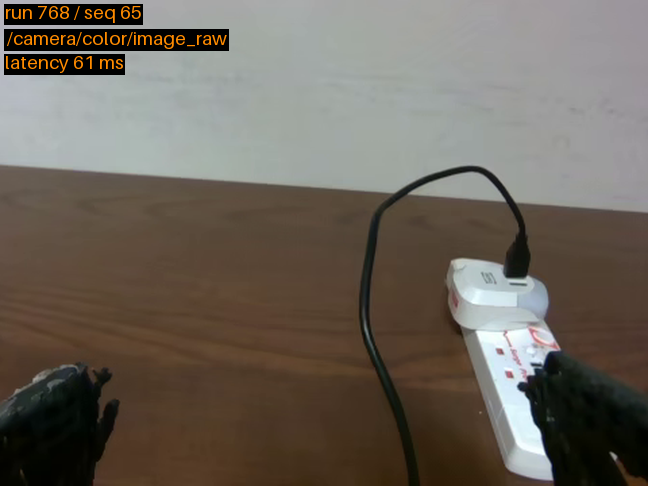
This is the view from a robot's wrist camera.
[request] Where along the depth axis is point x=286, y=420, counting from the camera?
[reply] ~0.295 metres
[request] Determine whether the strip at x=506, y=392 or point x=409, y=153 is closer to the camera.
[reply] the strip at x=506, y=392
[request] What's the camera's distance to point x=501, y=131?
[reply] ~0.584 metres
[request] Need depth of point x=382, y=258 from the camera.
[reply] ~0.481 metres
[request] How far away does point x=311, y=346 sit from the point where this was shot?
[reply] ~0.358 metres
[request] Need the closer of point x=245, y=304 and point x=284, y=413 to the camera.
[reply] point x=284, y=413
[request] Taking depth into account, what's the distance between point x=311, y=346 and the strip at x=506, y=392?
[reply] ~0.147 metres
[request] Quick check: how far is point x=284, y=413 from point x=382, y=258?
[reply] ~0.227 metres
